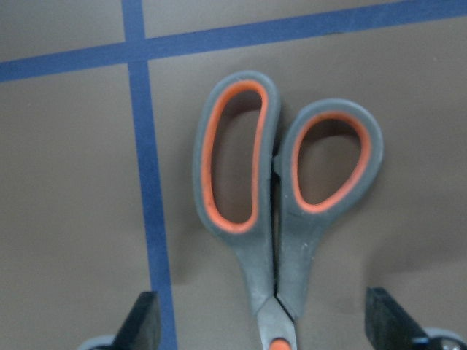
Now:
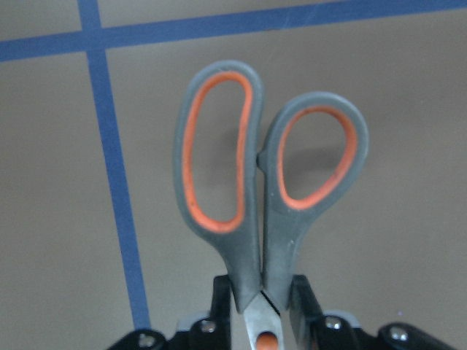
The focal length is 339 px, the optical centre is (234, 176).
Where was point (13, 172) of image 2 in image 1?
[41, 193]
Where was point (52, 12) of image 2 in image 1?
[96, 23]
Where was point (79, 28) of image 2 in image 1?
[123, 40]
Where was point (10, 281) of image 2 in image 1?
[26, 318]
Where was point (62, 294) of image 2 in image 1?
[80, 339]
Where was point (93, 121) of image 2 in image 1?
[129, 137]
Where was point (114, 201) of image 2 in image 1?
[147, 229]
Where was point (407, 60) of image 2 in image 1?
out of view
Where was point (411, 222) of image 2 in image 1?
out of view
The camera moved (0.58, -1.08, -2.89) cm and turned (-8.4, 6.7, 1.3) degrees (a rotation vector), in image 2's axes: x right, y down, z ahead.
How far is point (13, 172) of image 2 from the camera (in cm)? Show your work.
Match in image 1: (41, 193)
Lens distortion: small
With the camera's turn undone = (41, 193) rotated by (8.4, -6.7, -1.3) degrees = (-16, 148)
Shift in x = -16 − 13 = -29 px
Pixels from centre = -16 − 234 = -250 px
Depth = (focal length × move right − pixels from centre × move ahead) ÷ shift = (339 × 0.58 − (-250) × (-2.89)) ÷ (-29) = (196.62 − 722.5) ÷ (-29) = -525.88 ÷ (-29) = 18.1 cm
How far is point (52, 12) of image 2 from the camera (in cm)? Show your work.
Match in image 1: (96, 23)
Lens distortion: small
With the camera's turn undone = (96, 23) rotated by (8.4, -6.7, -1.3) degrees = (28, -49)
Shift in y = -49 − 12 = -61 px
Pixels from centre = -49 − 176 = -225 px
Depth = (focal length × move down − pixels from centre × move ahead) ÷ shift = (339 × (-1.08) − (-225) × (-2.89)) ÷ (-61) = (-366.12 − 650.25) ÷ (-61) = -1016.37 ÷ (-61) = 16.7 cm
